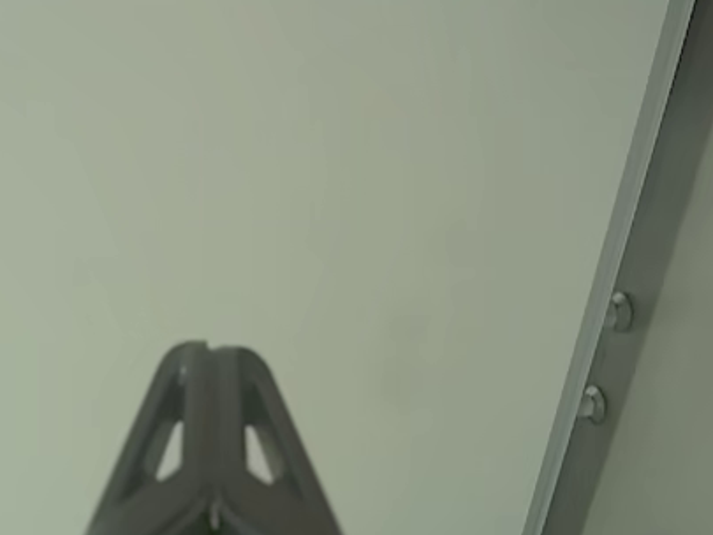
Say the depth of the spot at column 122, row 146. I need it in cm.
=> It's roughly 62.7 centimeters from the lens.
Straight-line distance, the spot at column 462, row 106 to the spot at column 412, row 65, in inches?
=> I'd say 2.0 inches.
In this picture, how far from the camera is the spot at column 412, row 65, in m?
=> Close to 0.659 meters.
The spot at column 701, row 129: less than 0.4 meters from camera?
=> No
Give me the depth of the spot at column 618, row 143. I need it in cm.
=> The depth is 73.0 centimeters.
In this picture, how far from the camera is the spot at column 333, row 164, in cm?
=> Roughly 67.7 centimeters.
